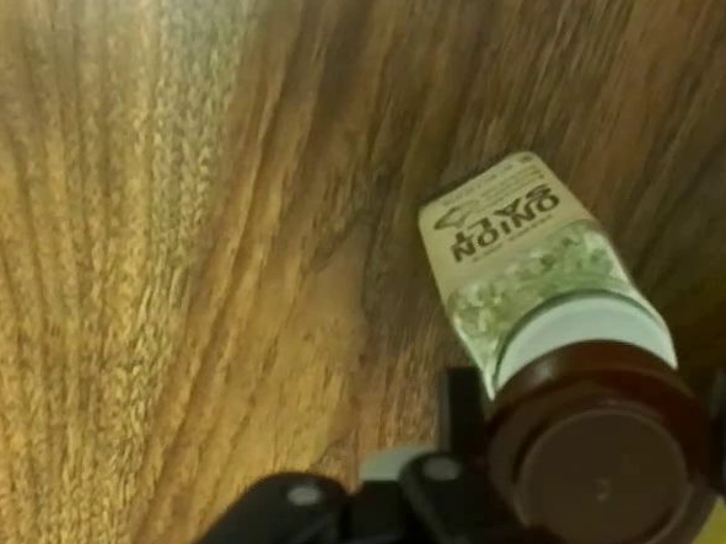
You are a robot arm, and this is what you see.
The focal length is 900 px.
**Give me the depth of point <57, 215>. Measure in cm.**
27.7 cm.

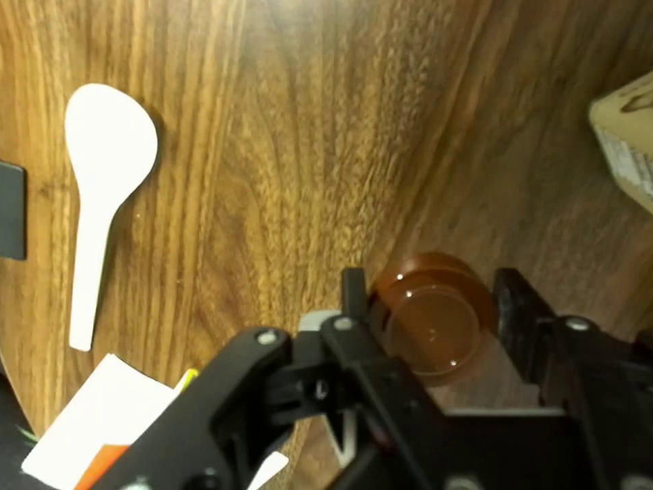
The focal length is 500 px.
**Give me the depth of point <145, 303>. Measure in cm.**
25.6 cm.

